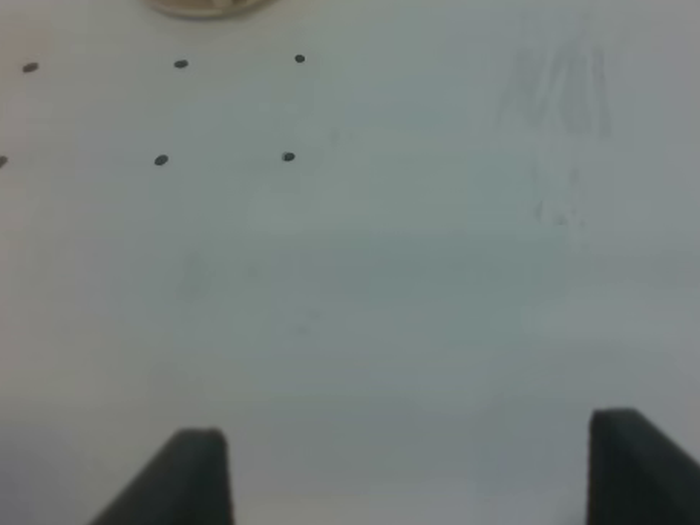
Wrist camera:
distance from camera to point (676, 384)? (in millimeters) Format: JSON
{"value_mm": 368}
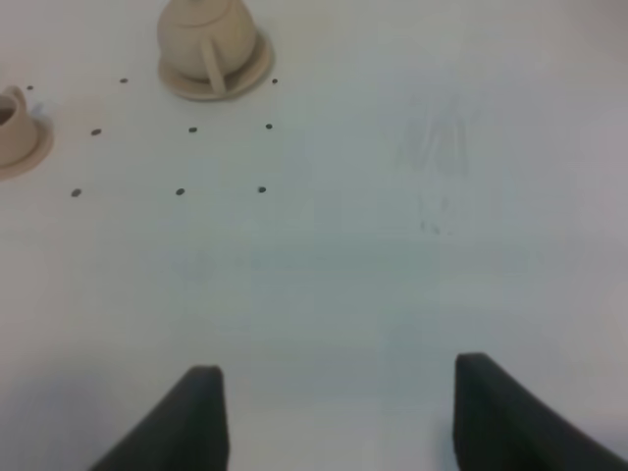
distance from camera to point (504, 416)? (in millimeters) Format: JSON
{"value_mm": 91}
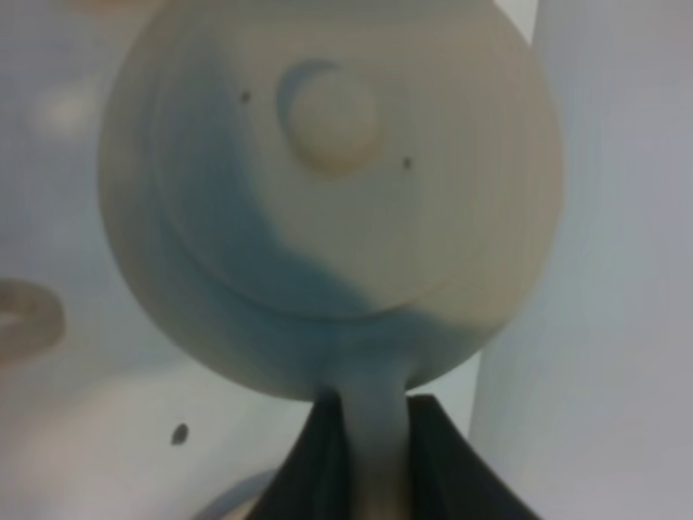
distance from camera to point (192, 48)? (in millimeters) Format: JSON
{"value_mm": 150}
